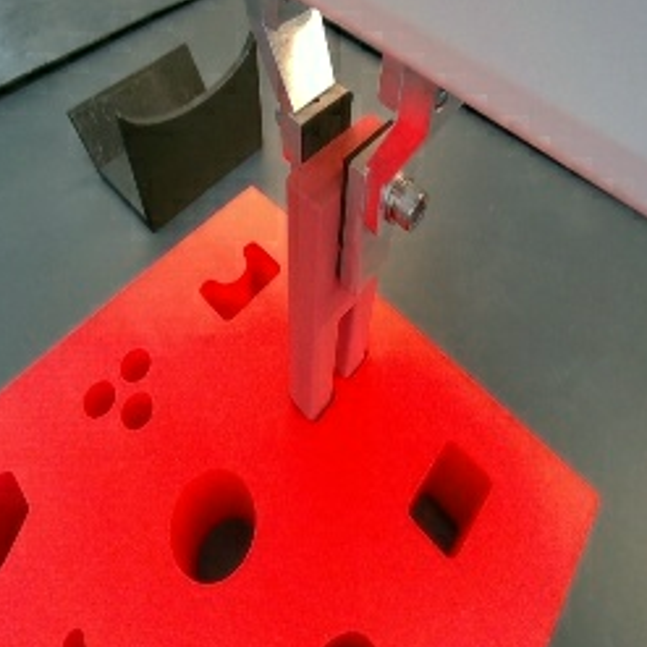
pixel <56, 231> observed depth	12 in
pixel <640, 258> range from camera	13 in
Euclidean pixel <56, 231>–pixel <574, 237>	16 in
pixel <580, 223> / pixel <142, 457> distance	13 in
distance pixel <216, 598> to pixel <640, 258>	14 in
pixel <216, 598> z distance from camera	6 in
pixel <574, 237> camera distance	13 in
